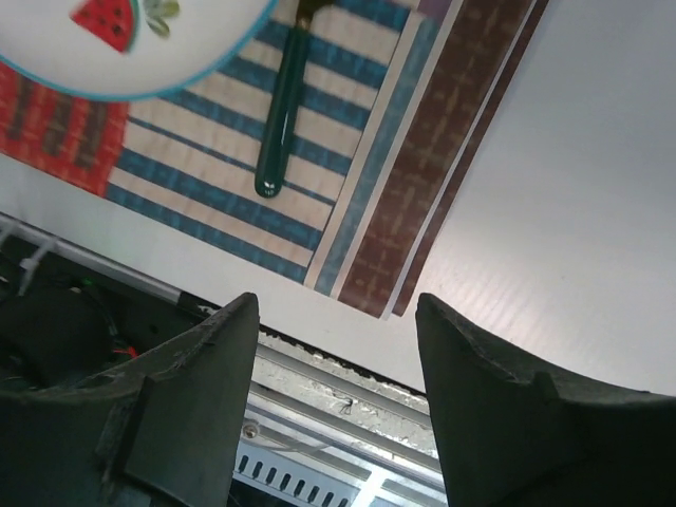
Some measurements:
Operator: Which is closer: the spot at (x=523, y=449), the spot at (x=446, y=176)? Format: JSON
Robot: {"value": "spot at (x=523, y=449)"}
Operator: Which is closer: the spot at (x=547, y=311), the spot at (x=292, y=372)? Format: JSON
Robot: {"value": "spot at (x=547, y=311)"}
Operator: From the camera, how far is the spot at (x=484, y=250)? Answer in mm. Format: JSON
Robot: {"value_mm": 217}
